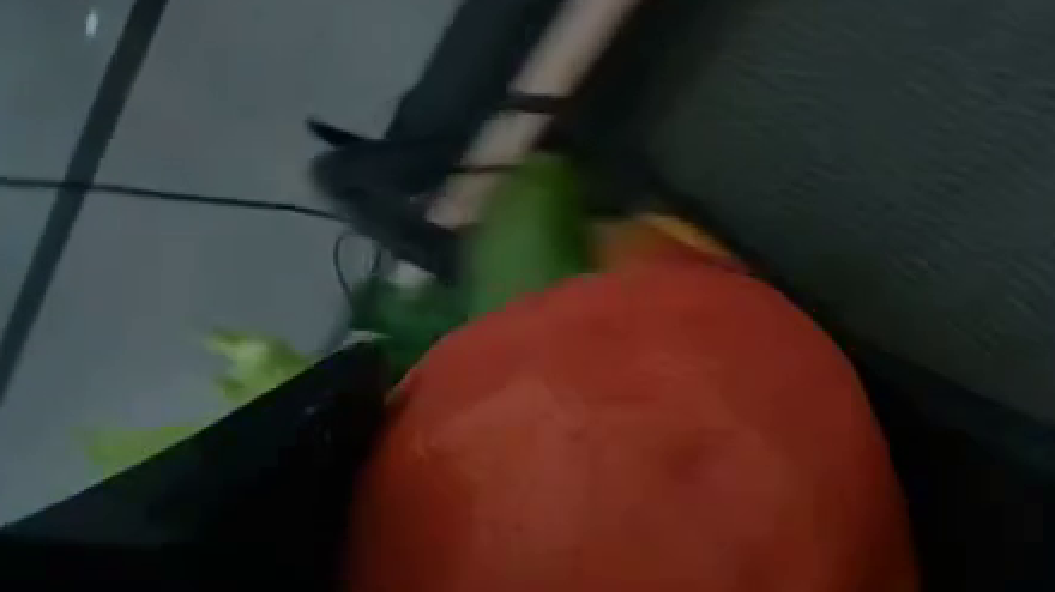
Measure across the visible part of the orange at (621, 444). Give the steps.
Real size ≈ 5.7 cm
Endpoints: (377, 444), (885, 444)
Apparent size = 885 − 377 = 508 px
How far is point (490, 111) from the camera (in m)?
0.33
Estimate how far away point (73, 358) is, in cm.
182.8
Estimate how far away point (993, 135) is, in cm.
26.7
